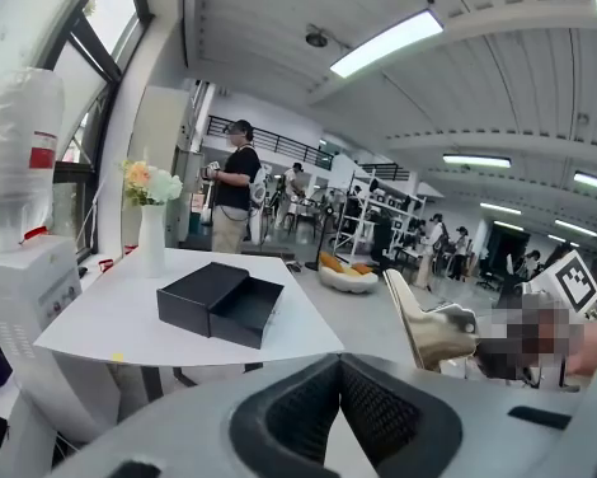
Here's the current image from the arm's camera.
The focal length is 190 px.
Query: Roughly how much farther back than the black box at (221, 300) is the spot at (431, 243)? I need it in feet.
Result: 8.8
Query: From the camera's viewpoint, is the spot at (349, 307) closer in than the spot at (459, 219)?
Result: yes
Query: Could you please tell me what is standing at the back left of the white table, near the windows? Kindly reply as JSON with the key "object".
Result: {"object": "white vase with flowers"}
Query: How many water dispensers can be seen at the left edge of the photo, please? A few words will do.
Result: One water dispenser.
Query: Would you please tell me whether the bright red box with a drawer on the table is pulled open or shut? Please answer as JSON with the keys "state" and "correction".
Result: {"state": "open", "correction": "The box on the table is black, not bright red."}
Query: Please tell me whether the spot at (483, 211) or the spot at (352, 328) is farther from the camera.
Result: spot at (483, 211)
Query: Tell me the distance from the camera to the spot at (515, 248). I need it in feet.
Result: 11.1
